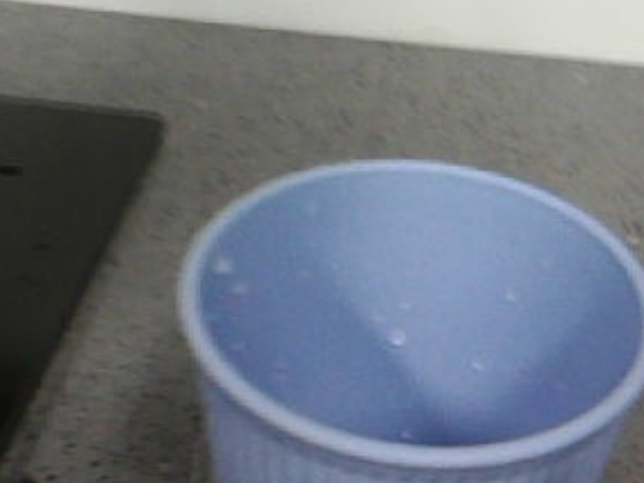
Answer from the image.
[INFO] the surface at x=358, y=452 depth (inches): 7
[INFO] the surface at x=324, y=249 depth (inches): 9
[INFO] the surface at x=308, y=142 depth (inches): 18
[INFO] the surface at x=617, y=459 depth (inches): 12
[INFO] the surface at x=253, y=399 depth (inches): 7
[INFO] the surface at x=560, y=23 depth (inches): 20
